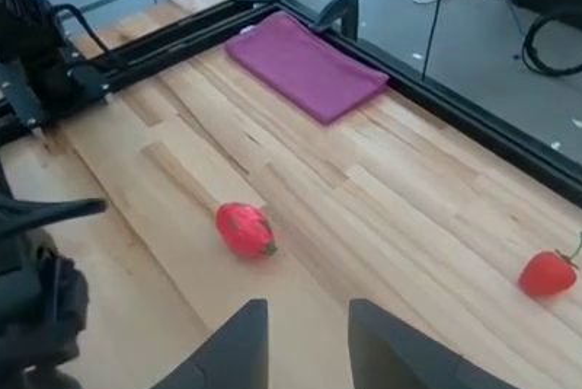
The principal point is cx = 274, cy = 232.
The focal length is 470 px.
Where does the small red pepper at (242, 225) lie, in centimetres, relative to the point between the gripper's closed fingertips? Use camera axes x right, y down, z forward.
(-3.8, -2.6, 35.3)
